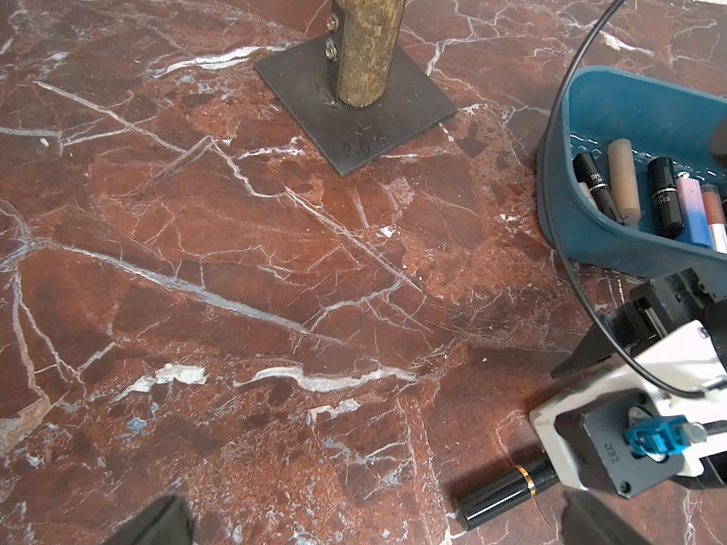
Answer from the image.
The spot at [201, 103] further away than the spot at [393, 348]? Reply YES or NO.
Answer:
YES.
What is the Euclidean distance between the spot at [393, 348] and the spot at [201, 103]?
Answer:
Approx. 0.264 metres.
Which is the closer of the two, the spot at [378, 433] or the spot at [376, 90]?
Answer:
The spot at [378, 433].
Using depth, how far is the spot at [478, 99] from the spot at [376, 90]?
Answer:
Approx. 0.114 metres.
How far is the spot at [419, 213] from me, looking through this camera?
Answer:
Approx. 0.334 metres.
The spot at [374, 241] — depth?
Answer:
Approx. 0.317 metres.
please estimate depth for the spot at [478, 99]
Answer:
Approx. 0.401 metres.
